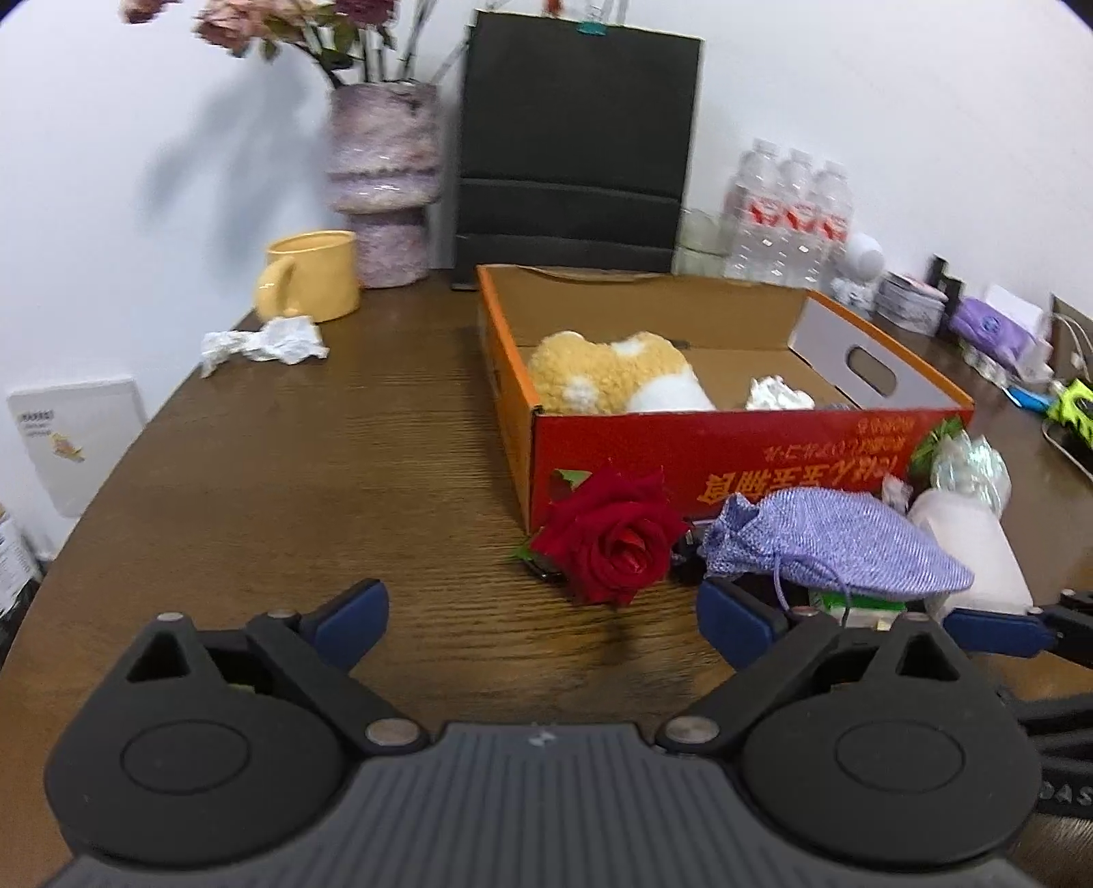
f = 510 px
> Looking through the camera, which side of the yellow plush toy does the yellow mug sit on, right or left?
left
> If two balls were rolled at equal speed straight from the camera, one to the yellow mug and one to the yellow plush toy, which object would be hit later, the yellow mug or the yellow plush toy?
the yellow mug
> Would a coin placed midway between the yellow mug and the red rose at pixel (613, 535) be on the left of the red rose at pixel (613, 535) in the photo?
yes
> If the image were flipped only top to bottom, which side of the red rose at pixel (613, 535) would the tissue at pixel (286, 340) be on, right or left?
left
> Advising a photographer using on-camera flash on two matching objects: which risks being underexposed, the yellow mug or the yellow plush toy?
the yellow mug
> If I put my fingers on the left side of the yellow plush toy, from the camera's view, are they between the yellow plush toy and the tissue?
yes
